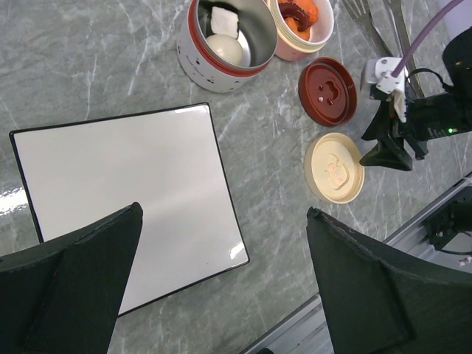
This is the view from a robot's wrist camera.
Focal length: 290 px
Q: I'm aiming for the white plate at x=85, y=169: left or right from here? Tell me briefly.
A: left
